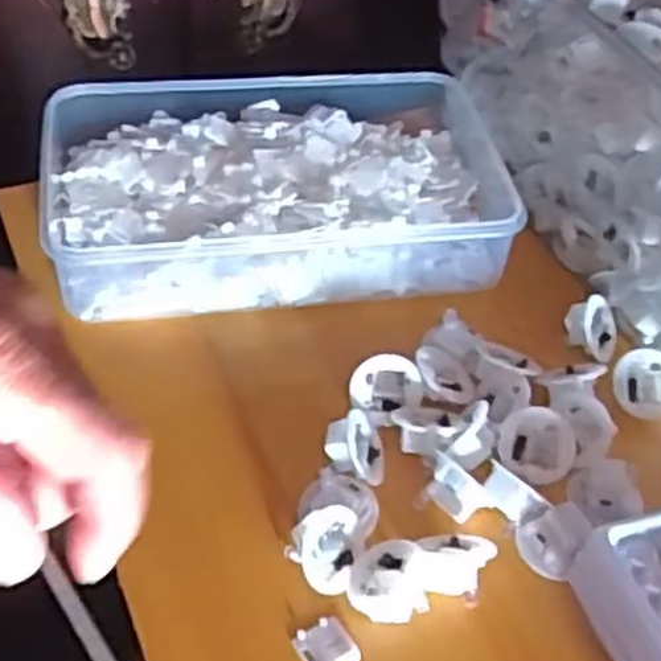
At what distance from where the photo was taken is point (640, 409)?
43.9cm

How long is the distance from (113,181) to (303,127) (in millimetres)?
109

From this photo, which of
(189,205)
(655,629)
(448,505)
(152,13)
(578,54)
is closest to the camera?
(655,629)

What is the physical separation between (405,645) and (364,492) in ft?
0.21

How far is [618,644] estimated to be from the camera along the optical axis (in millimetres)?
347

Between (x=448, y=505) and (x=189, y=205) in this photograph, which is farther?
(x=189, y=205)

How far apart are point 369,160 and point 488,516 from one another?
0.719 ft

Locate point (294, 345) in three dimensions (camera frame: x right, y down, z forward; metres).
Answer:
(-0.019, 0.008, 0.489)

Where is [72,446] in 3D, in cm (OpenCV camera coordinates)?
(-6.9, 3.1, 25.7)

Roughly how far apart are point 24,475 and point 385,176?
29.2 centimetres

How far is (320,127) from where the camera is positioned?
0.53 m

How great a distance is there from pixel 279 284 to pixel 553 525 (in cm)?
17.8

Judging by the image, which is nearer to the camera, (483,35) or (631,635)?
(631,635)

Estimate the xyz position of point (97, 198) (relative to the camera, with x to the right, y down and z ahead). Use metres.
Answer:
(-0.123, -0.069, 0.501)

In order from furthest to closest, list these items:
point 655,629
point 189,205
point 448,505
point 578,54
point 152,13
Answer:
1. point 152,13
2. point 189,205
3. point 578,54
4. point 448,505
5. point 655,629

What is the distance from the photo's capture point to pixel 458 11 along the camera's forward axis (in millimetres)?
560

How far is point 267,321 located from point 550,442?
0.512 ft

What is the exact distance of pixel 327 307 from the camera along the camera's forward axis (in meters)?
0.48

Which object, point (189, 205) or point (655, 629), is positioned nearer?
point (655, 629)

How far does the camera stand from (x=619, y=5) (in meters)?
0.47

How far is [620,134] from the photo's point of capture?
42.2 cm

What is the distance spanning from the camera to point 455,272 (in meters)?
0.50

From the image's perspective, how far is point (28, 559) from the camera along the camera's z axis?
273 mm
